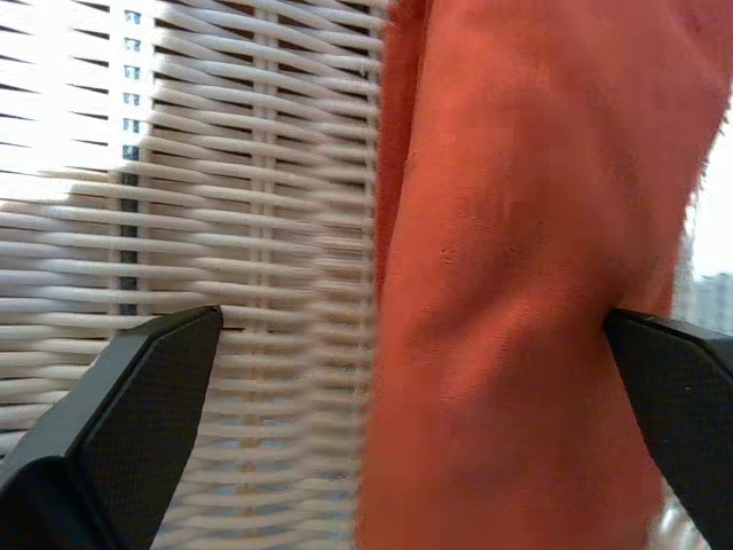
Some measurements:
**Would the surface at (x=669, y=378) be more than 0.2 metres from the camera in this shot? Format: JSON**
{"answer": false}

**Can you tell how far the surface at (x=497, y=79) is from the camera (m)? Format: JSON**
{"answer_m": 0.100}

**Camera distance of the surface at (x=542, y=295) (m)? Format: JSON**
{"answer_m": 0.104}

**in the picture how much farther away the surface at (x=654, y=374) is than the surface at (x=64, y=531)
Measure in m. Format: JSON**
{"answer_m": 0.030}

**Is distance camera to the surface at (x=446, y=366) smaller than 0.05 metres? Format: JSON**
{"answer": false}

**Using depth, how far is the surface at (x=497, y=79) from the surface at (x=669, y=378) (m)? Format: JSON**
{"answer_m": 0.072}

